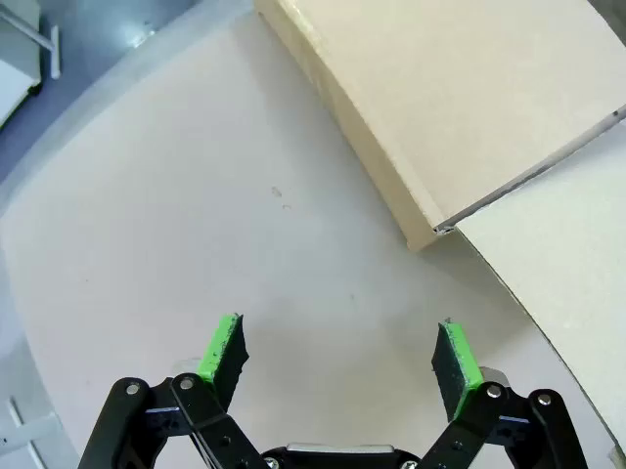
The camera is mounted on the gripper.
depth to the surface at column 441, row 95: 14 centimeters
the surface at column 296, row 429 distance from viewpoint: 23 centimeters
more distant: the surface at column 83, row 215 or the surface at column 21, row 99: the surface at column 21, row 99
